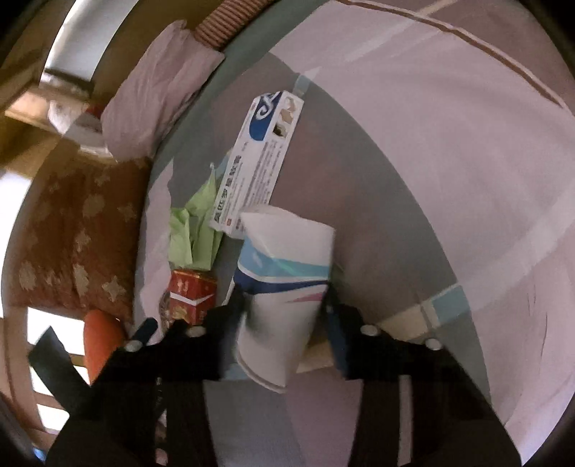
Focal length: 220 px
Estimate the distance from the camera to point (369, 148). Give it in m. Roughly is fine. Number only.
Answer: 0.13
Find any box and give the pixel.
Answer: (259, 169)
